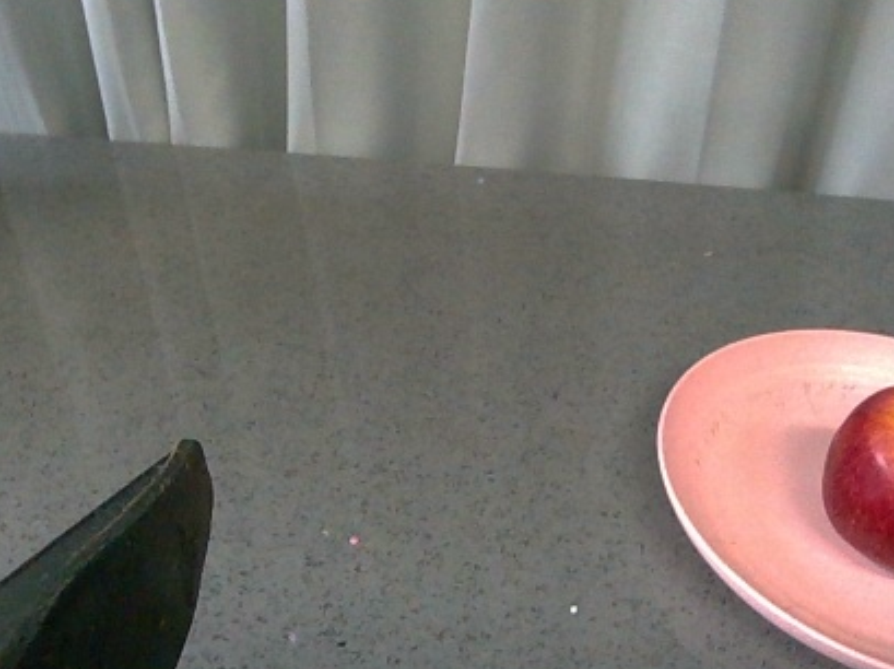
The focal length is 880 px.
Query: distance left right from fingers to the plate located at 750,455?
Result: Right 0.135 m
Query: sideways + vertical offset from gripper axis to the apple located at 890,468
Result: Right 0.166 m, then down 0.174 m
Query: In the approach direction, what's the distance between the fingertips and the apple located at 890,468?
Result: Around 0.199 m
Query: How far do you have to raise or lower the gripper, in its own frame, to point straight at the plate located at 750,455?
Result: Down 0.226 m
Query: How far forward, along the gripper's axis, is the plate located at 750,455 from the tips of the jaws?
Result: Around 0.269 m
